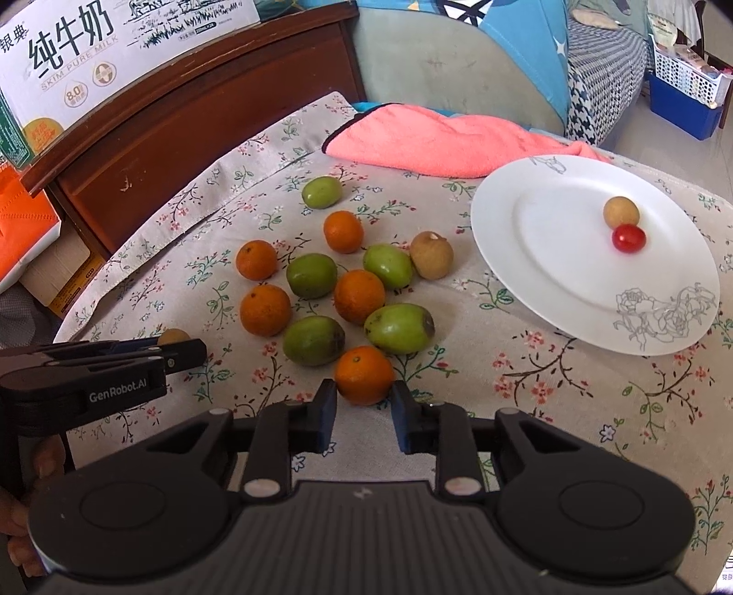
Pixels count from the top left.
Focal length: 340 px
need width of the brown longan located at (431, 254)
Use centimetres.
Roughly 2.7 cm.
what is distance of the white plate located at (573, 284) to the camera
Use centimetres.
Roughly 18.7 cm.
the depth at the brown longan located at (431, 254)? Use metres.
Roughly 0.202 m.
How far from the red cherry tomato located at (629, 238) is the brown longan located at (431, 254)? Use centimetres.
Roughly 14.6 cm.
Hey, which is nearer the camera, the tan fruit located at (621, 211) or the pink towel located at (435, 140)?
The tan fruit.
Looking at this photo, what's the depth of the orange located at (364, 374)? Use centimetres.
Roughly 14.6 cm.
